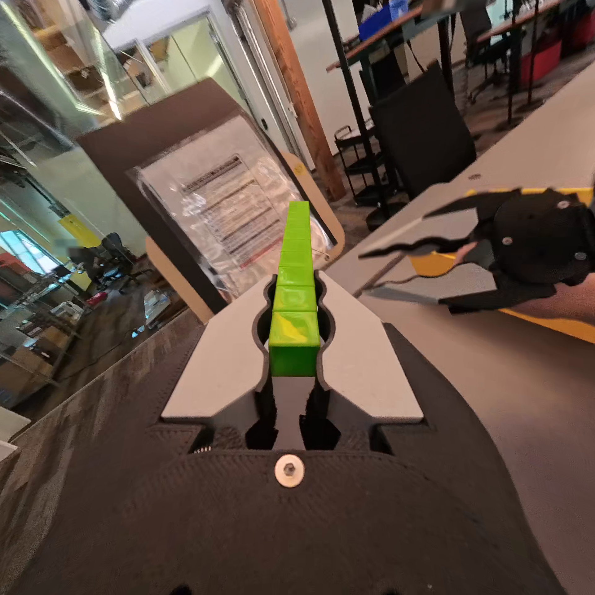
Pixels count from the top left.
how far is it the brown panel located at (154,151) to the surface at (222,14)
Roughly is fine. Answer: 425 cm
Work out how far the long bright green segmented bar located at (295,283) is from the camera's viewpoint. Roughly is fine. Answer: 13 cm
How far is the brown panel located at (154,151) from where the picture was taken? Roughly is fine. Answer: 43 cm
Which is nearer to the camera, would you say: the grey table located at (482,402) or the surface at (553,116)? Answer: The grey table located at (482,402)
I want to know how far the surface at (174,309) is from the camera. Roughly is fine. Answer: 282 cm
